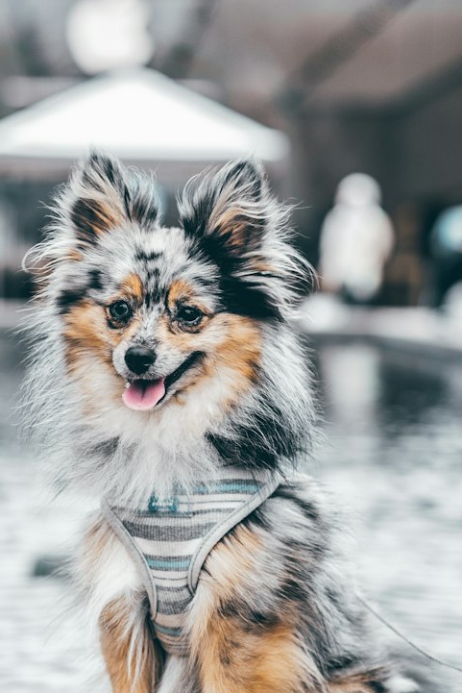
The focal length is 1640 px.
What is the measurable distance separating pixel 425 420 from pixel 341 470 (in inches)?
134

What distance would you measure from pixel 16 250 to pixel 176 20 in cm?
596

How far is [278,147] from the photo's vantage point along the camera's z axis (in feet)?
78.7

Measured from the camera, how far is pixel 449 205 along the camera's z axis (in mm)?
37725

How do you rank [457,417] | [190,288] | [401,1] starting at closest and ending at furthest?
1. [190,288]
2. [457,417]
3. [401,1]

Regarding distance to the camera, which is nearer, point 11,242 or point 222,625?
point 222,625

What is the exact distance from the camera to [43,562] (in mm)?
6178

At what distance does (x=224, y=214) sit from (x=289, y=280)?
0.55 feet

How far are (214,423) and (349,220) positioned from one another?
27502mm

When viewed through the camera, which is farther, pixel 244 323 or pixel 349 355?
pixel 349 355

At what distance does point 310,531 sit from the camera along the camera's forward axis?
272cm

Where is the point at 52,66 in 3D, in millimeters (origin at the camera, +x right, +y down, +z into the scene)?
(-3819, -5974, 35114)

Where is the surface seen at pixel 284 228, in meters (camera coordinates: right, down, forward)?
(0.09, -0.20, 2.77)

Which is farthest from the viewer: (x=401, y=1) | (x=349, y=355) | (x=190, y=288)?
(x=401, y=1)

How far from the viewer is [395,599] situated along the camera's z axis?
5926mm

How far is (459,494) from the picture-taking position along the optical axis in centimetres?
860

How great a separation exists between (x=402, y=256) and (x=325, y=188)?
10.1 ft

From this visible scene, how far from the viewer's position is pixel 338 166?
133 feet

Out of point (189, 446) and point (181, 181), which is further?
point (181, 181)

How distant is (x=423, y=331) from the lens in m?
25.1

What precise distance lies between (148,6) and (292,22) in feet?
10.4

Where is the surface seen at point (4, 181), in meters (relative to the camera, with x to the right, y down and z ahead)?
(-4.65, -3.39, 33.63)

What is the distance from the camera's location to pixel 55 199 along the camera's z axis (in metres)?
2.84
